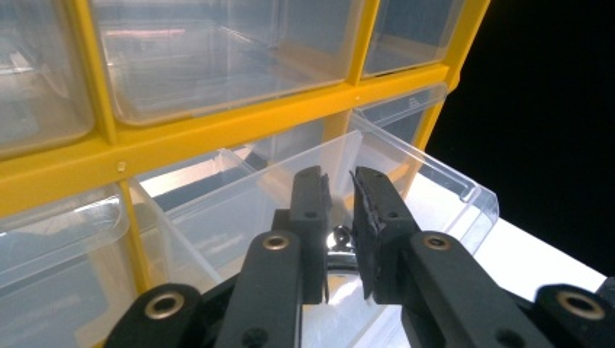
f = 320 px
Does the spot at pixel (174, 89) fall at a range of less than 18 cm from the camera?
Yes
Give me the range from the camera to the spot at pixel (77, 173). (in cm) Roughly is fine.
About 9 cm.
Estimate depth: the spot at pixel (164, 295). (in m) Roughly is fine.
Approximately 0.06 m.
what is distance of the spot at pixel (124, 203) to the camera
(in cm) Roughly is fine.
10 cm from the camera.
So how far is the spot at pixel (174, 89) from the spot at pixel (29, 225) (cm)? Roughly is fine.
Roughly 6 cm.
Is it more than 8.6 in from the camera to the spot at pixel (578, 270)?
Yes
